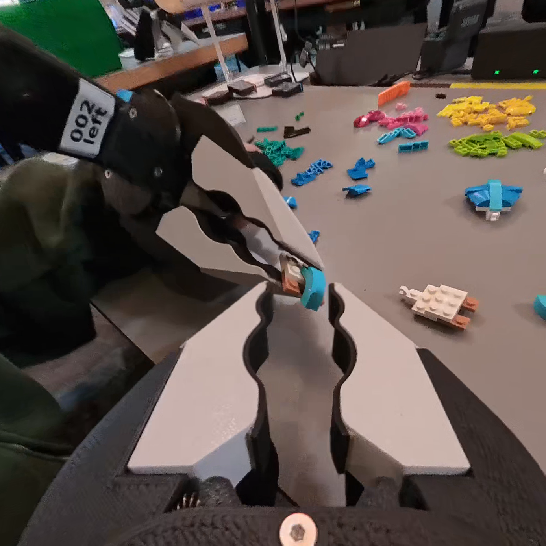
> Could you check which is nearer to the camera, pixel x=124, y=467 or the blue build @ x=492, y=195?
pixel x=124, y=467
> Looking at this photo, what's the depth of pixel x=336, y=479, in inches?
5.1 in
> how far away is pixel x=332, y=300 from the camera in this shot
I need it in inches.
4.9 in
> Which is at a greater distance from the camera, pixel x=448, y=328 or pixel x=67, y=406?
pixel x=67, y=406
> Can you tell how far pixel x=377, y=209 is from the camera, in inches?
11.6 in
> how far between the blue build @ x=492, y=195 and pixel x=377, y=209
I need it in inches.
3.6 in
